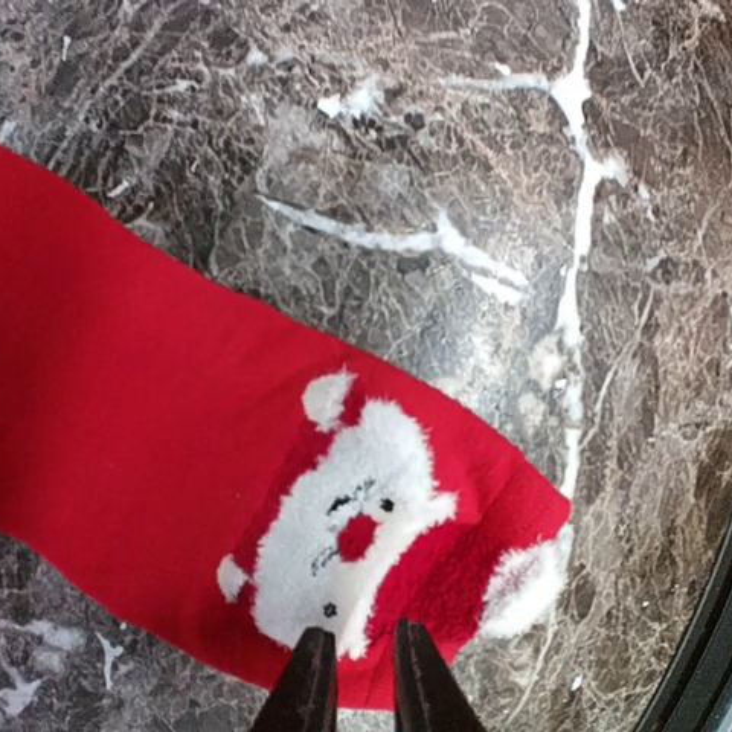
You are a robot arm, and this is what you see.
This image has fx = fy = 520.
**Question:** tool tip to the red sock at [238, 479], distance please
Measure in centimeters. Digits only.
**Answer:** 4.3

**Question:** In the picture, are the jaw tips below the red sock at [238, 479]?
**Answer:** yes

